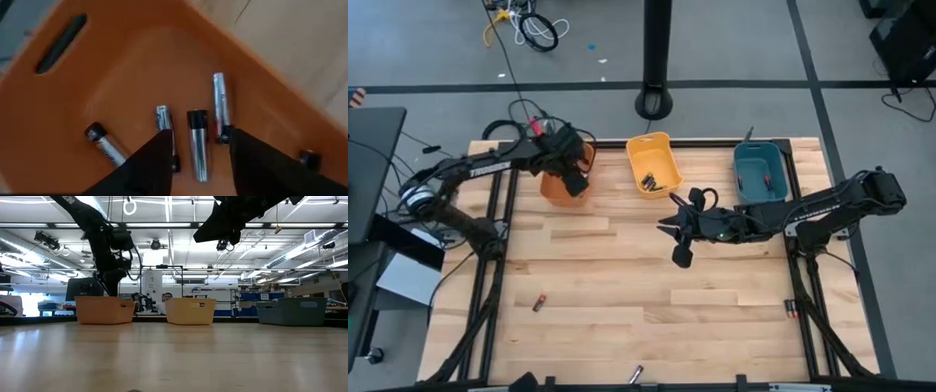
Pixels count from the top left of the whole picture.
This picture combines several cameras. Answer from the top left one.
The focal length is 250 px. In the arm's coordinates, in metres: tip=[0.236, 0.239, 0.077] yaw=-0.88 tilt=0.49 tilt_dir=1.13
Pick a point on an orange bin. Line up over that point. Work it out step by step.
Orange bin: at (40, 122)
Where the gripper would land: (213, 132)
Offset right in the image ≈ -0.108 m
Offset up in the image ≈ 0.008 m
Image right, in the arm's axes = (cos(yaw), sin(yaw)) = (cos(-0.88), sin(-0.88)) = (0.637, -0.771)
Image up, in the arm's axes = (-sin(yaw), cos(yaw)) = (0.771, 0.637)
Move = offset right × image right + offset up × image up = -0.108 × (0.637, -0.771) + 0.008 × (0.771, 0.637) = (-0.063, 0.088) m
Target = tip + move = (0.236, 0.239) + (-0.063, 0.088) = (0.173, 0.327) m
Distance to move = √((-0.063)² + 0.088²) = 0.108 m
Already lined up (within 0.02 m)? 0.108 ≥ 0.02, so no
